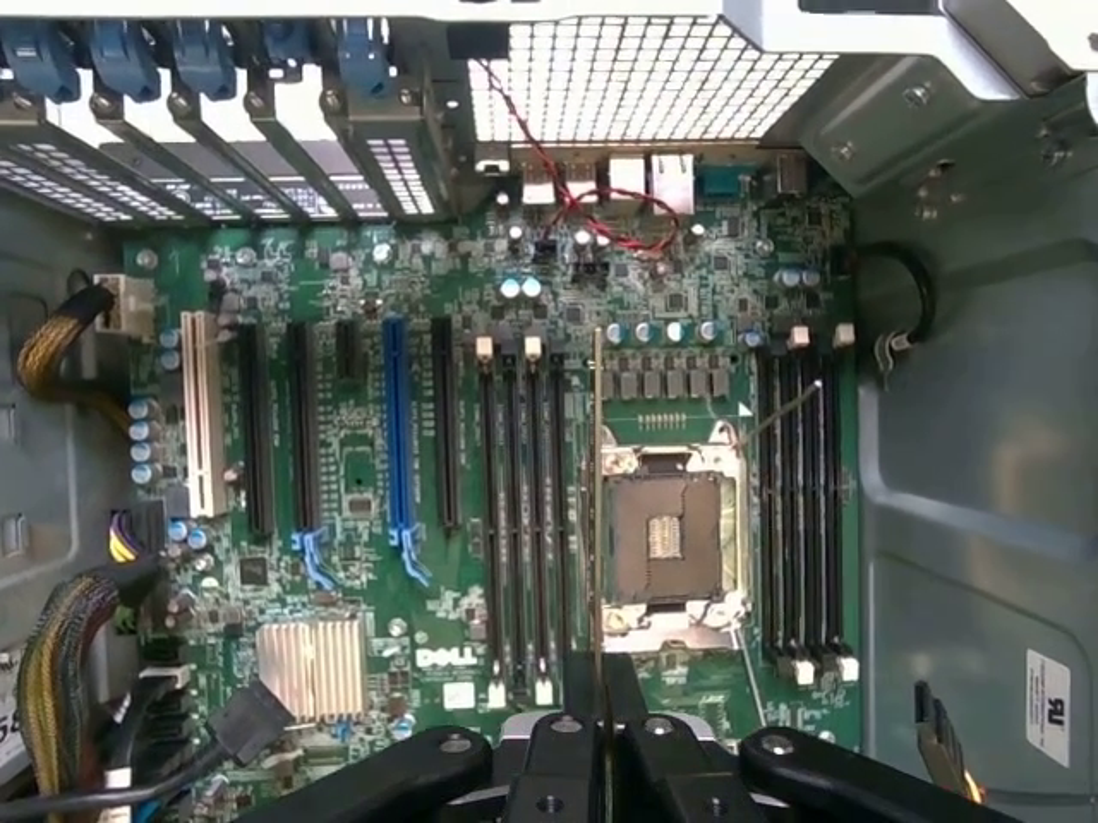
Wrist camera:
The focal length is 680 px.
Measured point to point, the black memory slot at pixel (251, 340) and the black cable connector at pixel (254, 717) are 15 cm apart.
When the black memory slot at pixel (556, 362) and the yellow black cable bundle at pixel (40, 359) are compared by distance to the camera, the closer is the yellow black cable bundle.
